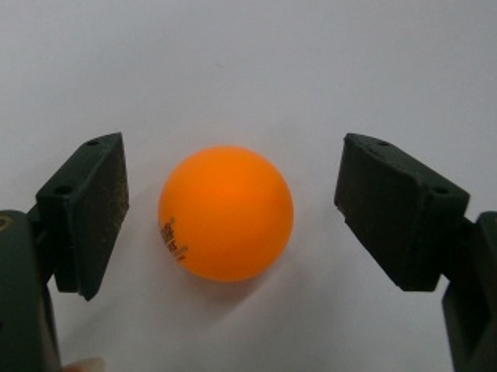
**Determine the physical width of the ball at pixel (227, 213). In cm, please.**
~3.6 cm

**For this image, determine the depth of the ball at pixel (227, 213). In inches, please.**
~3.3 in

